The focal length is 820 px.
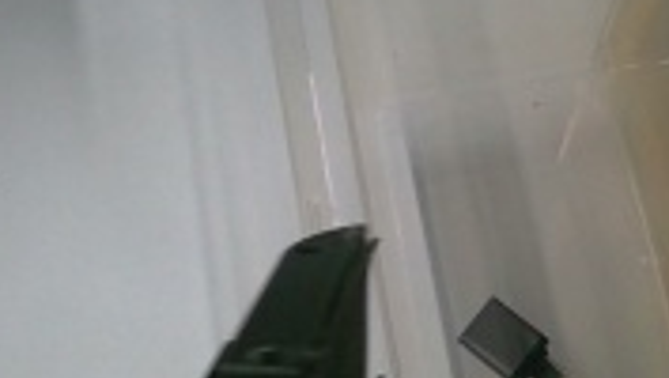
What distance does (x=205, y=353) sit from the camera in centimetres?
23.6

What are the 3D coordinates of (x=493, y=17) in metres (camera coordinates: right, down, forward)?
(0.037, -0.039, 0.185)

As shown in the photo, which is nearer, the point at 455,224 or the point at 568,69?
the point at 568,69

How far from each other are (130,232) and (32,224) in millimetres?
29

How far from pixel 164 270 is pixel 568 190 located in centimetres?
12.1

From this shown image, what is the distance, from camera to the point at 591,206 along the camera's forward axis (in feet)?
0.778

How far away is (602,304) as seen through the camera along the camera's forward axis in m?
0.228

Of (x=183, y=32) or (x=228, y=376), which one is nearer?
(x=228, y=376)

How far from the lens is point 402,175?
0.247 meters

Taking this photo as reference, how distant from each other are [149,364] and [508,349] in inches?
4.01

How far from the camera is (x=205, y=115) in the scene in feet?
0.852

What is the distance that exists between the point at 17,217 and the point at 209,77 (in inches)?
2.74

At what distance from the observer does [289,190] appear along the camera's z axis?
0.817 ft

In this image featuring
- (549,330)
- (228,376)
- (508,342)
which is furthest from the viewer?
(549,330)

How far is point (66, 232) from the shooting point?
25.2cm

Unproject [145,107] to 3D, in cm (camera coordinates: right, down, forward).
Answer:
(-5.6, -2.4, 26.2)

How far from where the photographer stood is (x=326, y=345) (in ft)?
0.255
